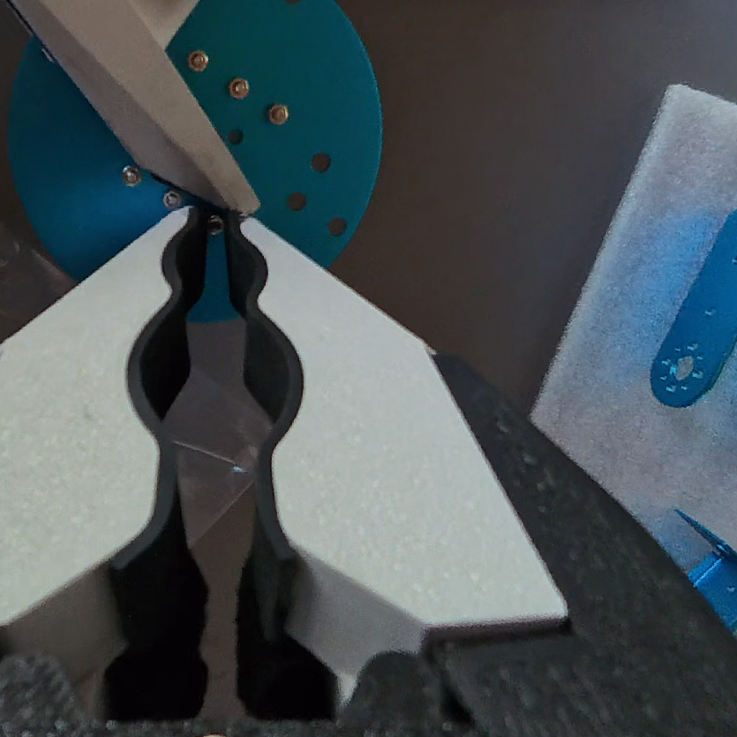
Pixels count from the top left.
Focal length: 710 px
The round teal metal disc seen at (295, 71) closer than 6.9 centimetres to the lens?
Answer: no
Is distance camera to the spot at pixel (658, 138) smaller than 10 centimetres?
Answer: no
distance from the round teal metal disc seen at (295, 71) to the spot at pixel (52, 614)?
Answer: 12 centimetres
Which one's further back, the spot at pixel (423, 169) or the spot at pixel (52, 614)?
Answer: The farther one is the spot at pixel (423, 169).
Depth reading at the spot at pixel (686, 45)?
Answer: About 23 centimetres.
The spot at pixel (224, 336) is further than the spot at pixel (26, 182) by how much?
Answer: About 9 centimetres.
